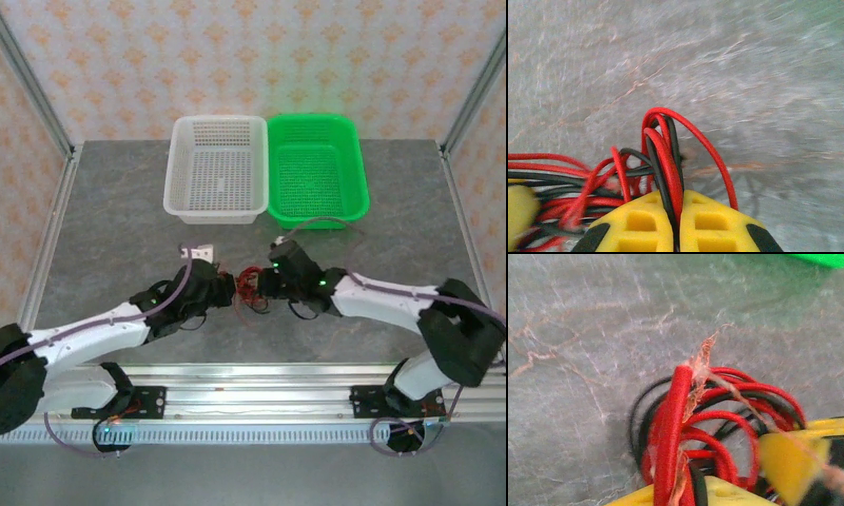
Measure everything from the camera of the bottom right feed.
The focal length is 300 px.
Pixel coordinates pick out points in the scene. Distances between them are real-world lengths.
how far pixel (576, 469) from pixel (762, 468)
101 millimetres.
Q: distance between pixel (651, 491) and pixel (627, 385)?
121 millimetres.
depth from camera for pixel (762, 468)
141 millimetres.
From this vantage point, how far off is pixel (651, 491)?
80 millimetres.
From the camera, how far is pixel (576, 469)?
169 millimetres.
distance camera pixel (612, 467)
178 millimetres.
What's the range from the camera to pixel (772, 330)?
276 millimetres.
